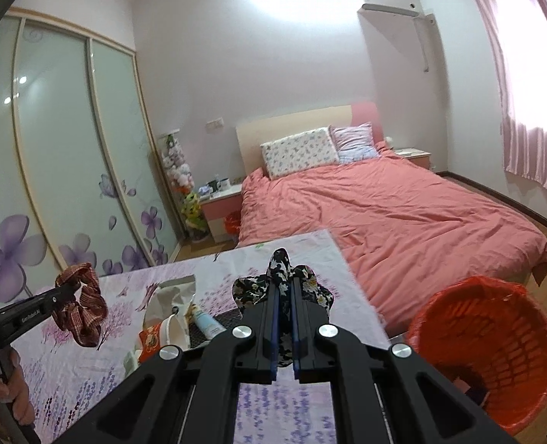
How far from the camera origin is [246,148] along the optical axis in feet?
7.134

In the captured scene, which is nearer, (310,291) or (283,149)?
(310,291)

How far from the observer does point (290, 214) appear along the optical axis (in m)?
1.315

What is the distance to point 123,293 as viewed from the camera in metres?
0.484

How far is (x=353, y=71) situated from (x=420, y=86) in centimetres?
90.4

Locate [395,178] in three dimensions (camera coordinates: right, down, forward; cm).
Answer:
(84.9, -31.1, 147.8)

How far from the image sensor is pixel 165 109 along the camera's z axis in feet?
6.655

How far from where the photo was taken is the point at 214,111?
2.091m

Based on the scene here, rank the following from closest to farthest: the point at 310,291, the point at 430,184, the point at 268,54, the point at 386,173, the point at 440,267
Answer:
the point at 310,291
the point at 440,267
the point at 430,184
the point at 386,173
the point at 268,54

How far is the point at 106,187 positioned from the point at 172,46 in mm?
1616

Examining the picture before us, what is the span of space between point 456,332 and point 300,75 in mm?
2373

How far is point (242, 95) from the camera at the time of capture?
6.744ft

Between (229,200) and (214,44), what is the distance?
5.314 ft

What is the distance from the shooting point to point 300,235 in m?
0.553

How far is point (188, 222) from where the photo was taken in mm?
2303

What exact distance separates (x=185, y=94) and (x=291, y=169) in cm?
132.1

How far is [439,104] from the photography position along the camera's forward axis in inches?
83.85

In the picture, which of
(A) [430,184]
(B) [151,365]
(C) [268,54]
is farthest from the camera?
(C) [268,54]

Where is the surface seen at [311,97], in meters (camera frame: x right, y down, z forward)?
(0.366, -1.240, 2.101)

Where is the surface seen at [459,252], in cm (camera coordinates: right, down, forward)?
(67.5, 10.8, 66.3)

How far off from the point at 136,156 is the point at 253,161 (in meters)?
1.111

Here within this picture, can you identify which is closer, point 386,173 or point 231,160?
point 386,173

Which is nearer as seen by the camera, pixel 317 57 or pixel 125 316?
pixel 125 316
